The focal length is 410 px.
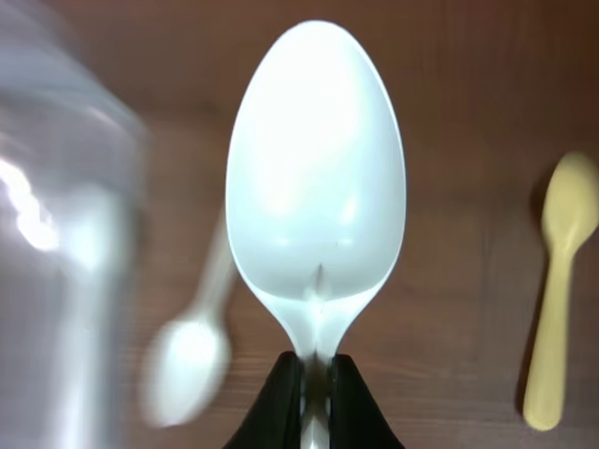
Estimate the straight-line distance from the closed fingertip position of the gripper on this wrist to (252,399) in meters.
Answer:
0.154

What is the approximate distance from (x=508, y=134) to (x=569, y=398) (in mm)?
157

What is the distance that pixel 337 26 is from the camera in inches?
8.98

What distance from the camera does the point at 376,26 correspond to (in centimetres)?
22.8

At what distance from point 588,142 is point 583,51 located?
53 mm

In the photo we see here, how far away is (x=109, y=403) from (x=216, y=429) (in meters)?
0.063

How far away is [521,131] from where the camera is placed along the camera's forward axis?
0.227 m

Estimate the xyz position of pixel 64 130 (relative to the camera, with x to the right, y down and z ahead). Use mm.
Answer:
(-132, -53, 231)

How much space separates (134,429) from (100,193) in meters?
0.135

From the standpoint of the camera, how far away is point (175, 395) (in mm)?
232

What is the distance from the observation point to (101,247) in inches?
9.09

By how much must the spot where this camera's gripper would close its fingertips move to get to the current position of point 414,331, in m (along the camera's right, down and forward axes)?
(0.063, 0.026, 0.134)

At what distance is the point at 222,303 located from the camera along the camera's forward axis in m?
0.231

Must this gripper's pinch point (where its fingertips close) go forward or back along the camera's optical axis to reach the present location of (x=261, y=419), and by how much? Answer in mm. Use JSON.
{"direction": "back", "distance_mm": 32}

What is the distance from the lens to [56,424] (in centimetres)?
23.2

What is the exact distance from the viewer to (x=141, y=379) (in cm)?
23.2

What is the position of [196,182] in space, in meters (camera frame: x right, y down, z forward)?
(-0.058, -0.024, 0.231)

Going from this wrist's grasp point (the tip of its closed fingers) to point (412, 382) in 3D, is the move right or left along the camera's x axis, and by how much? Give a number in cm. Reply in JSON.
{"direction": "right", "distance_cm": 6.1}

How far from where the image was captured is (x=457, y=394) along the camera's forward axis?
228 millimetres

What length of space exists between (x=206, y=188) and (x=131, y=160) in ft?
0.149

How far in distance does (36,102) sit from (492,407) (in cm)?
31.2

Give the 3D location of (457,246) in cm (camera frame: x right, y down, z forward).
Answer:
(9.1, 1.2, 22.8)
